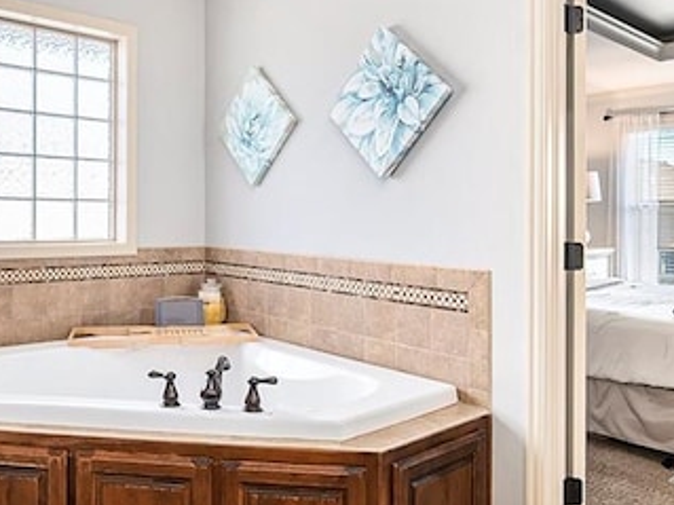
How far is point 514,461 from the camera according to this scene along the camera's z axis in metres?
2.37

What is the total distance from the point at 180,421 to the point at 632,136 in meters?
5.69

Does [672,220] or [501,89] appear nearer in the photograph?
[501,89]

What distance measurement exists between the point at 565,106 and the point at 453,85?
38cm

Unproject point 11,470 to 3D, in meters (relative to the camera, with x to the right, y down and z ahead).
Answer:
(-0.99, 0.66, 2.04)

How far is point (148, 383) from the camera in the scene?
2.95m

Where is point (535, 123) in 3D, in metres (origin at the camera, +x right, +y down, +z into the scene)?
(0.62, -0.41, 2.19)

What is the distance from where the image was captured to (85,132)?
10.7ft

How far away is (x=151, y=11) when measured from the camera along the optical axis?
332 cm

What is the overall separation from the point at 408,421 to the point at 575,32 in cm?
136

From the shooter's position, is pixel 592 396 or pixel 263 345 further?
pixel 592 396

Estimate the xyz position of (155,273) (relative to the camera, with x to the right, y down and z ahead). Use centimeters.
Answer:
(-95, 11, 345)

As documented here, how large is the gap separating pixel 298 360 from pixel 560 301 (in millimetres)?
1098

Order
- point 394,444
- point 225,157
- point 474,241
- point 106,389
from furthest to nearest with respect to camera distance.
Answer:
point 225,157
point 106,389
point 474,241
point 394,444

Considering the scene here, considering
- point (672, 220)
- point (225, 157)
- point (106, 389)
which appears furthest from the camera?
point (672, 220)

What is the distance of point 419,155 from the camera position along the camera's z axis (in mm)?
2552

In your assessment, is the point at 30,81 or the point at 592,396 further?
the point at 592,396

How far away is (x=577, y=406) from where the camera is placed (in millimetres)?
2371

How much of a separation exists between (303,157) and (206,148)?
0.81 m

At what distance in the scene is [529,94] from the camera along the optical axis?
2.20 metres

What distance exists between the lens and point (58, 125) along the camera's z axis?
315 cm

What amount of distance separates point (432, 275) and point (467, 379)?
1.22 feet

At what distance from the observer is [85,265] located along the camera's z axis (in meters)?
3.16
